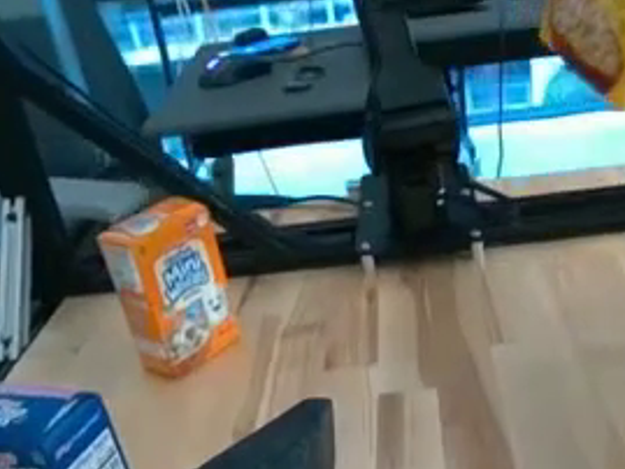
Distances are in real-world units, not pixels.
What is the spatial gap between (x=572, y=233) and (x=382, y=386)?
293 millimetres

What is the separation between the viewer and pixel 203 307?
62.8 cm

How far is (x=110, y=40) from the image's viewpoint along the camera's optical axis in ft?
5.913

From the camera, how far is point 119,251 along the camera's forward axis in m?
0.583

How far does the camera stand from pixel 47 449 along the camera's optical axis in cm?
36.5

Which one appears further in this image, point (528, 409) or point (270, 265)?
point (270, 265)

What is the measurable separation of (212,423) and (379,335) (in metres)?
0.154

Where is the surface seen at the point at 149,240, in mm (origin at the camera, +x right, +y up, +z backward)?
(-116, -5, -581)

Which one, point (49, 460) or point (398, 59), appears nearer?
point (49, 460)

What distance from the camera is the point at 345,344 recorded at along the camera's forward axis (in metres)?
0.621

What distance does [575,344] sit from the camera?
0.558m

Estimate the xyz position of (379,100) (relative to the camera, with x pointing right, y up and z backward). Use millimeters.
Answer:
(63, 119, -690)

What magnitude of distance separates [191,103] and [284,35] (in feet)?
1.255

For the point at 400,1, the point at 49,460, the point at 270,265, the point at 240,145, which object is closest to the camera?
the point at 49,460

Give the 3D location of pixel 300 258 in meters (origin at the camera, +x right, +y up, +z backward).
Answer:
(-0.009, -0.025, -0.764)

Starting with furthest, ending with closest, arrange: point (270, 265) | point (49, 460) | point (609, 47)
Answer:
1. point (270, 265)
2. point (49, 460)
3. point (609, 47)

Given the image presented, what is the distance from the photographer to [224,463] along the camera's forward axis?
0.085 m

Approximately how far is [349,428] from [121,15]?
11.689 ft

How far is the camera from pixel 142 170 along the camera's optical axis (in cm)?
73.4

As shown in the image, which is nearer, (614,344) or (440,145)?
(614,344)

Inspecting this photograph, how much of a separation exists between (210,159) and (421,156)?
491mm

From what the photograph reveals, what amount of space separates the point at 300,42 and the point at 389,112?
81.0 centimetres

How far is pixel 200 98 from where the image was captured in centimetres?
123.0
